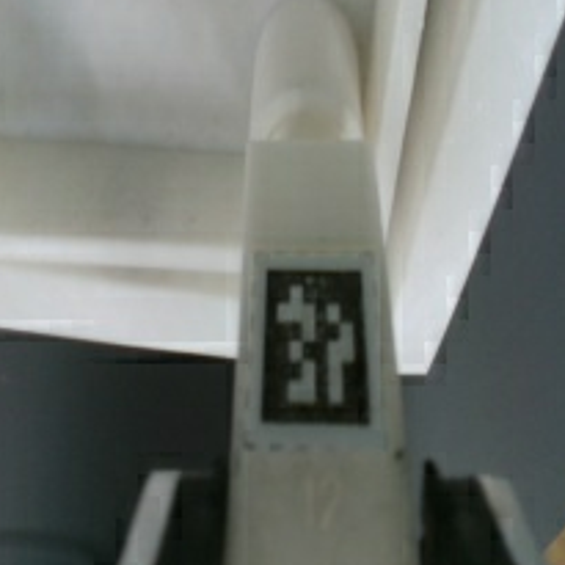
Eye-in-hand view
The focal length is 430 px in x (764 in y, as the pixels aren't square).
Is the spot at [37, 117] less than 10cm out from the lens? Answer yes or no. no
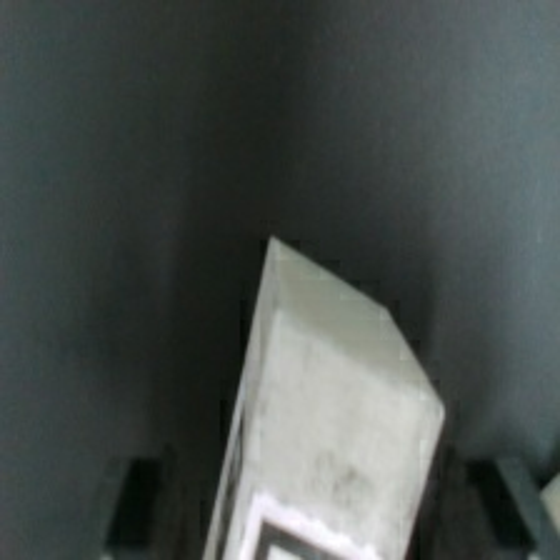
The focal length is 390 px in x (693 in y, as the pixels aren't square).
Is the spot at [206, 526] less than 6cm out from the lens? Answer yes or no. no
